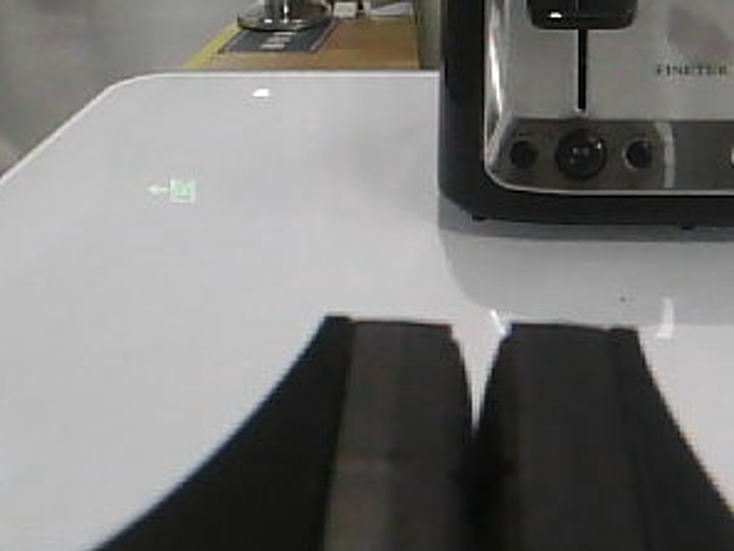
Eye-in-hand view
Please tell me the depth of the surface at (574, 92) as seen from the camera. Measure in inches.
Approx. 24.0in
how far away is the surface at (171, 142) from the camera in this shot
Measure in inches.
Approx. 31.9in
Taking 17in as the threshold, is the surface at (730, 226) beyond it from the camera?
Yes
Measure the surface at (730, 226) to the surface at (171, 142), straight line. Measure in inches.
Approx. 14.8in
